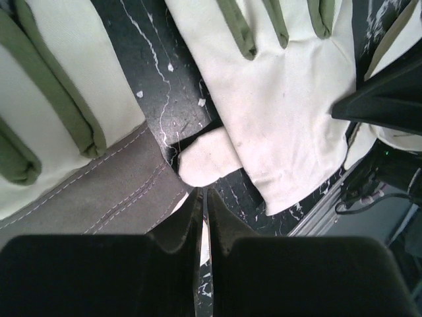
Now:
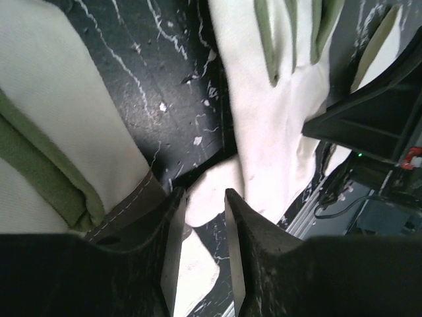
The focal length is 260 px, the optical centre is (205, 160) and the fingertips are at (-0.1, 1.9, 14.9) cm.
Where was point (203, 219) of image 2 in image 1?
[202, 181]
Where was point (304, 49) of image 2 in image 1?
[301, 23]
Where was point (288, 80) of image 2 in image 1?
[280, 54]
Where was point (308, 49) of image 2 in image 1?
[308, 22]
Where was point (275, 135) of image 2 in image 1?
[267, 107]
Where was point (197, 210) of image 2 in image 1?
[193, 171]
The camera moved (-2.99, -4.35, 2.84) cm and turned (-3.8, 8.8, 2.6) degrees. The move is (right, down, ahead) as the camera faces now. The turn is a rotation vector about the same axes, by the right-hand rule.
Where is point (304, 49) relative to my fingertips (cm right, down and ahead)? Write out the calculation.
In image 1: (301, 23)
Lens distortion: small
With the camera's turn undone = (301, 23) rotated by (3.8, -8.8, -2.6) degrees = (254, 3)
Disparity in x = 254 − 304 = -50 px
Pixels from centre = 254 − 205 = 49 px
Depth = (focal length × move right − pixels from centre × move ahead) / disparity = (260 × (-2.99) − 49 × 2.84) / (-50) = (-777.4 − 139.16) / (-50) = -916.56 / (-50) = 18.3 cm
Right of the camera ≈ 7.1 cm
Down from the camera ≈ -7.9 cm
Offset = (right, down, depth) − fingertips = (7.1, -7.9, 18.3) − (-0.1, 1.9, 14.9) = (7.2, -9.8, 3.4) cm
Between the fingers? no
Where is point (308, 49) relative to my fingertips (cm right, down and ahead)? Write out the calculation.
In image 1: (308, 22)
Lens distortion: small
With the camera's turn undone = (308, 22) rotated by (3.8, -8.8, -2.6) degrees = (261, 2)
Disparity in x = 261 − 308 = -47 px
Pixels from centre = 261 − 205 = 56 px
Depth = (focal length × move right − pixels from centre × move ahead) / disparity = (260 × (-2.99) − 56 × 2.84) / (-47) = (-777.4 − 159.04) / (-47) = -936.44 / (-47) = 19.9 cm
Right of the camera ≈ 7.9 cm
Down from the camera ≈ -8.7 cm
Offset = (right, down, depth) − fingertips = (7.9, -8.7, 19.9) − (-0.1, 1.9, 14.9) = (8.0, -10.6, 5.0) cm
Between the fingers? no
